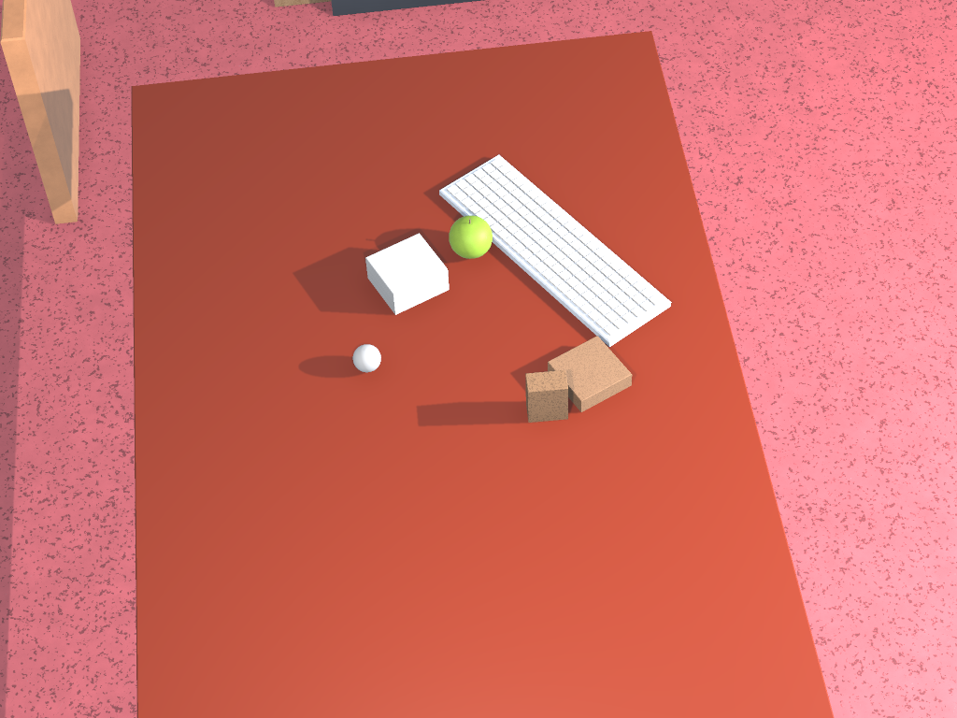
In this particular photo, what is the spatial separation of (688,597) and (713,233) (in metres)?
1.741

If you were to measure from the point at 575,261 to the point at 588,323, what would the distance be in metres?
0.128

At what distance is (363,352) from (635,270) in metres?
0.476

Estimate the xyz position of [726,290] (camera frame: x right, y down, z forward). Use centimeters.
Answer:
(54.8, -15.2, 420.3)

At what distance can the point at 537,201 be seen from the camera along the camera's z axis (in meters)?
3.170

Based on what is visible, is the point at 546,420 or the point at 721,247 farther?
the point at 721,247

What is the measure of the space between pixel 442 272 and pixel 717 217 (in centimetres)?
144.9

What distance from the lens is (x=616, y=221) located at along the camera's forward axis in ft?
10.365

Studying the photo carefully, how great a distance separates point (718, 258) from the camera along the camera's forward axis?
4262 millimetres

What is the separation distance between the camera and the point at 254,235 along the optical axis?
10.386 ft

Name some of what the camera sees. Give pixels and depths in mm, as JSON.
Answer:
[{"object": "box", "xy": [547, 395], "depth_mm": 2855}]

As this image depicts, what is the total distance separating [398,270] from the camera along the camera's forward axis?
3.037m

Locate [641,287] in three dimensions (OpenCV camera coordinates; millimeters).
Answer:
(261, -114, 3045)

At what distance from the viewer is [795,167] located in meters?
4.430

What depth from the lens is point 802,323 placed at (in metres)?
4.137

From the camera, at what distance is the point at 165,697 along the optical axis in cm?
262.9

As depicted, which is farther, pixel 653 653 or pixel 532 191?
pixel 532 191

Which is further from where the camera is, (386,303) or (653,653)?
(386,303)
